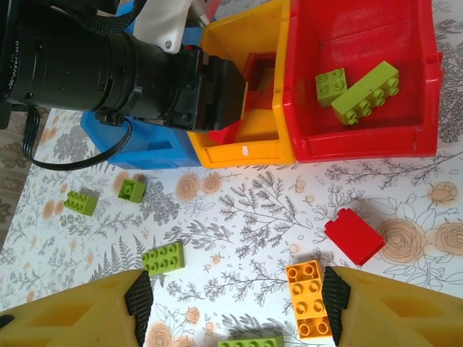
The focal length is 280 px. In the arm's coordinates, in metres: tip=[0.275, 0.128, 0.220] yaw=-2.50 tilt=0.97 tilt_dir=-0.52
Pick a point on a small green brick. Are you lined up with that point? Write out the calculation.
Small green brick: at (330, 85)
Where the gripper would land if it went straight down: (350, 289)
Offset right in the picture ≈ 0.021 m, after correcting for the viewing angle (in raw pixels, the point is left of the landing spot)
Offset up in the picture ≈ 0.204 m
Picture right, in the arm's axes = (cos(yaw), sin(yaw)) = (cos(-2.50), sin(-2.50)) = (-0.801, -0.598)
Picture up, in the arm's axes = (-sin(yaw), cos(yaw)) = (0.598, -0.801)
Move = offset right × picture right + offset up × picture up = 0.021 × (-0.801, -0.598) + 0.204 × (0.598, -0.801) = (0.105, -0.176) m
Target = tip + move = (0.275, 0.128) + (0.105, -0.176) = (0.380, -0.048) m
Distance to move = √(0.105² + (-0.176)²) = 0.205 m
Lined up (within 0.02 m)? 0.205 ≥ 0.02, so no
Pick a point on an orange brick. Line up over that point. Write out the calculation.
Orange brick: at (311, 290)
Where the gripper would land if it went straight down: (350, 289)
Offset right in the picture ≈ -0.031 m
Offset up in the picture ≈ 0.001 m
Picture right, in the arm's axes = (cos(yaw), sin(yaw)) = (cos(-2.50), sin(-2.50)) = (-0.801, -0.598)
Picture up, in the arm's axes = (-sin(yaw), cos(yaw)) = (0.598, -0.801)
Move = offset right × picture right + offset up × picture up = -0.031 × (-0.801, -0.598) + 0.001 × (0.598, -0.801) = (0.025, 0.018) m
Target = tip + move = (0.275, 0.128) + (0.025, 0.018) = (0.300, 0.146) m
Distance to move = √(0.025² + 0.018²) = 0.031 m
Lined up before moving (within 0.02 m)? 0.031 ≥ 0.02, so no
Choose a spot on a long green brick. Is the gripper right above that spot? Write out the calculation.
Long green brick: at (364, 91)
Where the gripper would land if it went straight down: (350, 289)
Offset right in the picture ≈ 0.052 m
Offset up in the picture ≈ 0.176 m
Picture right, in the arm's axes = (cos(yaw), sin(yaw)) = (cos(-2.50), sin(-2.50)) = (-0.801, -0.598)
Picture up, in the arm's axes = (-sin(yaw), cos(yaw)) = (0.598, -0.801)
Move = offset right × picture right + offset up × picture up = 0.052 × (-0.801, -0.598) + 0.176 × (0.598, -0.801) = (0.064, -0.172) m
Target = tip + move = (0.275, 0.128) + (0.064, -0.172) = (0.339, -0.044) m
Distance to move = √(0.064² + (-0.172)²) = 0.184 m
Lined up (within 0.02 m)? 0.184 ≥ 0.02, so no
